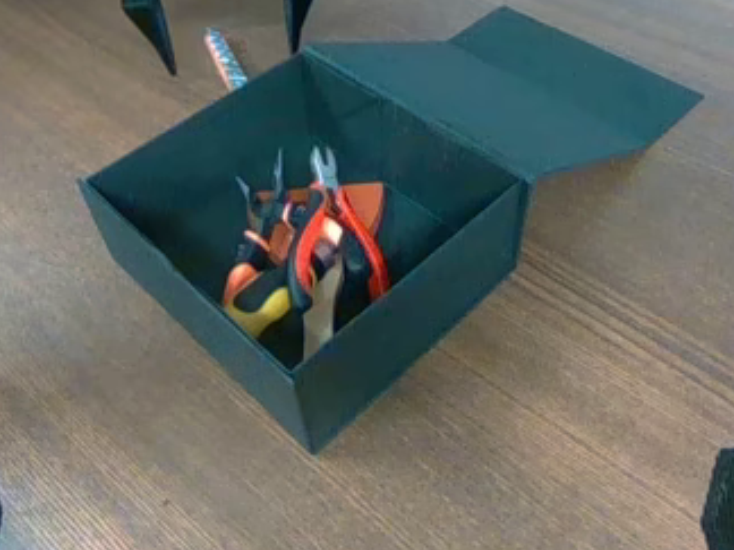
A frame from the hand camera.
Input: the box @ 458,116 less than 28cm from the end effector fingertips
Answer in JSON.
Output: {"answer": false}
